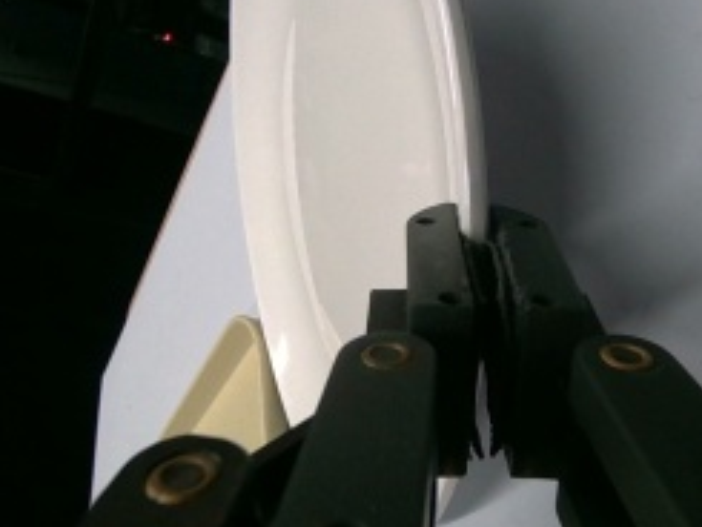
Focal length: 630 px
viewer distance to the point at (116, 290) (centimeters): 153
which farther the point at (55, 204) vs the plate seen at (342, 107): point at (55, 204)
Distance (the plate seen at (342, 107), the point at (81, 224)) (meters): 1.48
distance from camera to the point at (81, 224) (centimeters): 155
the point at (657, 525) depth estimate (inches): 2
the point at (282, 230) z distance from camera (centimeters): 26
